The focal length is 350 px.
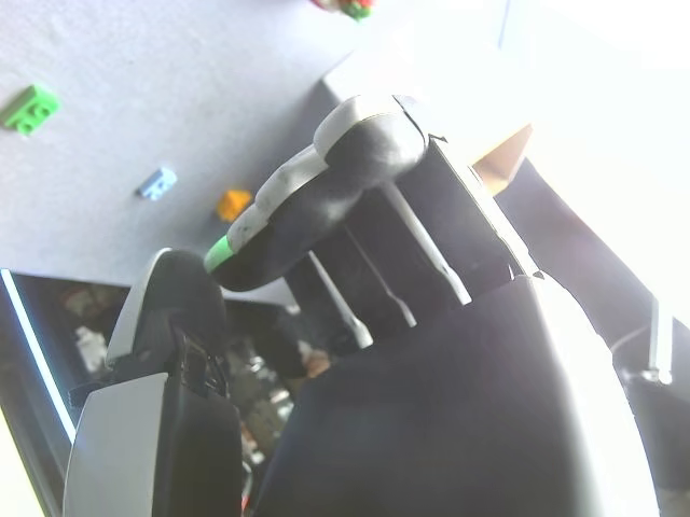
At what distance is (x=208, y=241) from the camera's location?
488mm

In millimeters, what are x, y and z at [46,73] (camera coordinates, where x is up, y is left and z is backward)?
(131, 209, -223)

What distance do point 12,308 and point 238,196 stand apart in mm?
432

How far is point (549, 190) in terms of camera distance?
0.637 meters

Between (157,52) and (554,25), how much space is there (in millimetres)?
437

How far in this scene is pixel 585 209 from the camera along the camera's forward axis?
59.8cm

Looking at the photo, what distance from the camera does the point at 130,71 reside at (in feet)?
0.830

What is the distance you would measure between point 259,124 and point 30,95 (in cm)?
18.3

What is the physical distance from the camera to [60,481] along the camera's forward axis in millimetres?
445

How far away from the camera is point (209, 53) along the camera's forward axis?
27.6 cm

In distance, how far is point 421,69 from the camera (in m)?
0.341

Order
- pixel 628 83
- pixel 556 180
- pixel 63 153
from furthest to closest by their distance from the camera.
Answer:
pixel 556 180
pixel 628 83
pixel 63 153

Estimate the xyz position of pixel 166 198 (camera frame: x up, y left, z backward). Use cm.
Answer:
(8.1, 21.5, -37.7)

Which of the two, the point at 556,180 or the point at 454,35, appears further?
the point at 556,180

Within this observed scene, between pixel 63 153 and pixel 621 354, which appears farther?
pixel 621 354

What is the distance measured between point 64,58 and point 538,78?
0.530 m

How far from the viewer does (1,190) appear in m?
0.266

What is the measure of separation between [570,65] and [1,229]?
2.073 ft

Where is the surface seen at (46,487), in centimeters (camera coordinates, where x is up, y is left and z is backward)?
(-26.7, 40.4, -43.0)

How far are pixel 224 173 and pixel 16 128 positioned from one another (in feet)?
0.601

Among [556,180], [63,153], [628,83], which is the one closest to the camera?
[63,153]

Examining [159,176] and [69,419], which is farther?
[69,419]

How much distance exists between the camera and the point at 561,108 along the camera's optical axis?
50.5cm
